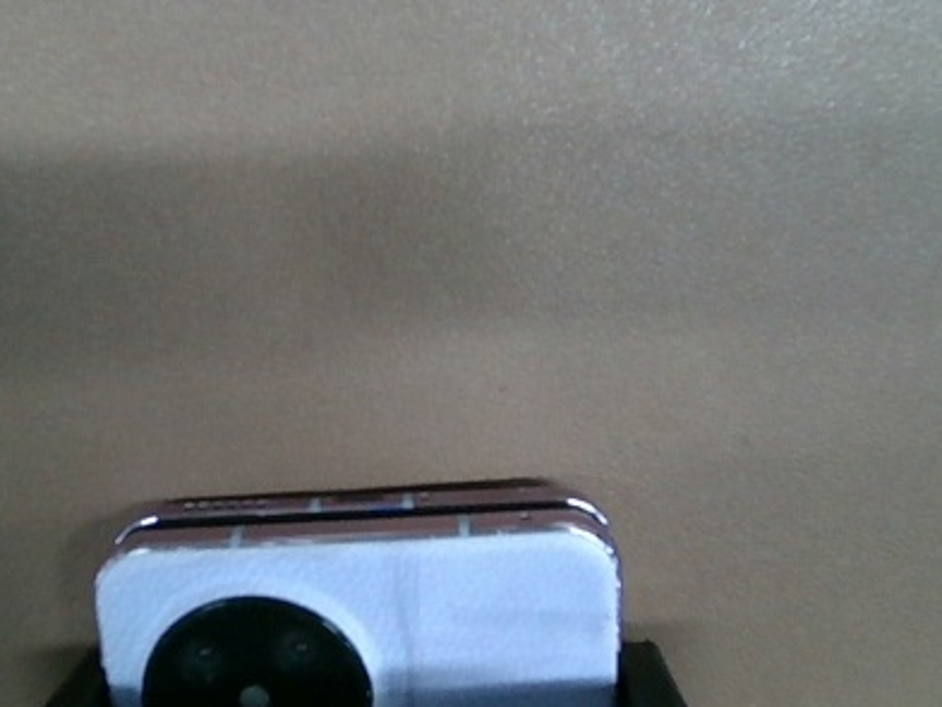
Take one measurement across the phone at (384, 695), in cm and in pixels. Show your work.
Actual span ≈ 7.1 cm
Opposite edges: (112, 706), (615, 686)
Apparent span = √((615 − 112)² + (706 − 686)²) = 503 px
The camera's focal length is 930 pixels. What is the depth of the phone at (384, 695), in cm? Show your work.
Distance = focal length × actual span ÷ apparent span = 930 × 7.1 ÷ 503 = 13.1 cm
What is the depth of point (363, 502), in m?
0.136
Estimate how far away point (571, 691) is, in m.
0.132
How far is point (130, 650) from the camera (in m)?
0.128
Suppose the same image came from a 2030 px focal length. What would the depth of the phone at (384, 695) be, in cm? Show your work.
Distance = focal length × actual span ÷ apparent span = 2030 × 7.1 ÷ 503 = 28.7 cm
